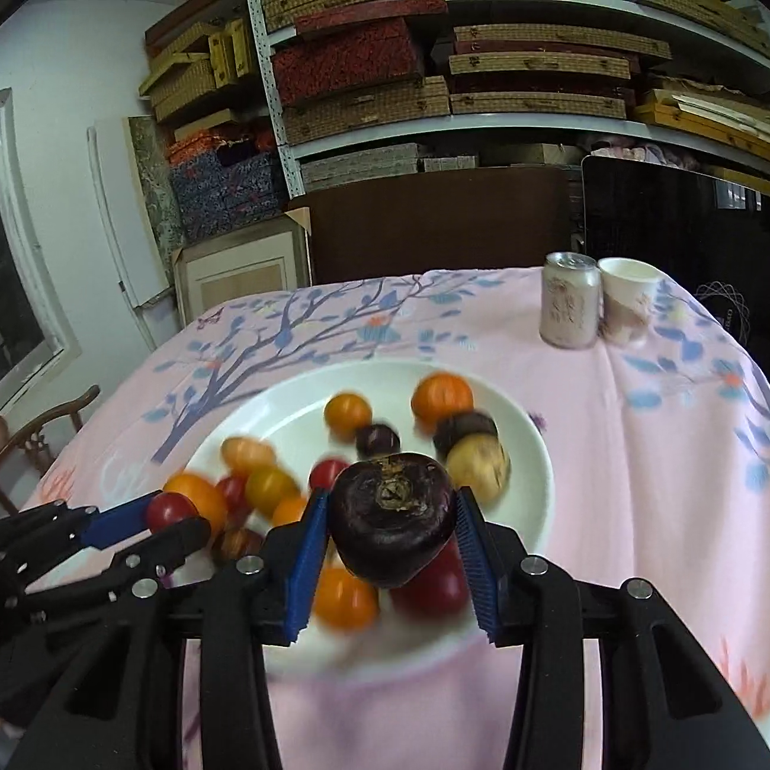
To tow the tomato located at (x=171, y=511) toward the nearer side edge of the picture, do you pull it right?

no

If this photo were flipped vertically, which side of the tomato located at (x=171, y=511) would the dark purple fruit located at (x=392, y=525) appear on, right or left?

right

